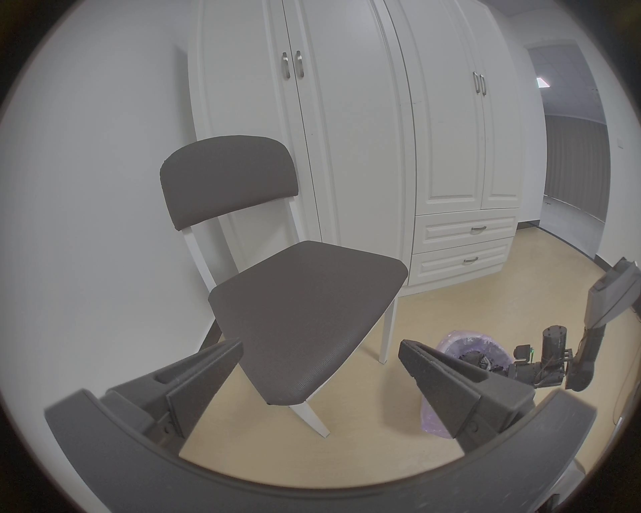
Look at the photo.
**Is it the spot at pixel (x=302, y=297) or the spot at pixel (x=161, y=219) that's farther from the camera?**
spot at pixel (x=161, y=219)

**Which object has the greater depth, the spot at pixel (x=381, y=119) or the spot at pixel (x=240, y=185)?**
spot at pixel (x=381, y=119)

**Is the spot at pixel (x=242, y=202) more in the foreground than the spot at pixel (x=446, y=333)? Answer yes or no.**
yes

**Can you tell how far the spot at pixel (x=436, y=128) is from the camera? (in millimetres) Digits only.**
486

**Now find how far the spot at pixel (x=240, y=185) is from the spot at pixel (x=302, y=297). (in millimetres) Digits only.**
331

